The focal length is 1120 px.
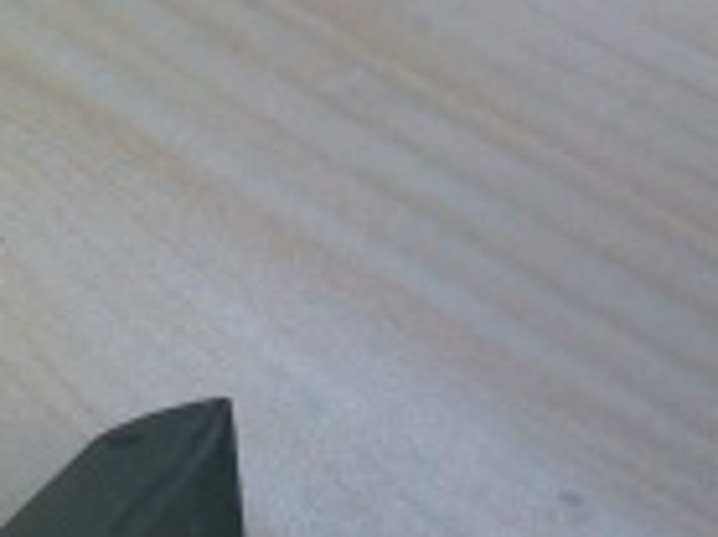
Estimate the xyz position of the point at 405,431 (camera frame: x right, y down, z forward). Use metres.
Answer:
(0.005, 0.017, 0.113)

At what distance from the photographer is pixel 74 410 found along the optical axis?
0.12 metres

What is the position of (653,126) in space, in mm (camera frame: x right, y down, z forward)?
(35, -17, 133)

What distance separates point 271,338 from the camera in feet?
0.40

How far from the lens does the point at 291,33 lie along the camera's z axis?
0.493 feet

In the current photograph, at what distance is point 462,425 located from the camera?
113 millimetres

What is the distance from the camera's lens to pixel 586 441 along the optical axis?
0.11 meters

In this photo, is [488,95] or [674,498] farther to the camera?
[488,95]

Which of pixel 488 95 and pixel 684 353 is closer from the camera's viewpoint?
pixel 684 353

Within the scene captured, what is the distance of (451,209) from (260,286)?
0.02m

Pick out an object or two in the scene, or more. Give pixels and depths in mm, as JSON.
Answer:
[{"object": "table", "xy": [684, 116], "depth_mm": 133}]

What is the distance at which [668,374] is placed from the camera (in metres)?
0.11

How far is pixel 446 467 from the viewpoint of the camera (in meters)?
0.11

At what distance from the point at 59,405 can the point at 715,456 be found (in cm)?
6.8

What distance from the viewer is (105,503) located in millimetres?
75

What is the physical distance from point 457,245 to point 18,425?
0.163 ft

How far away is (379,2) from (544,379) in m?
0.06
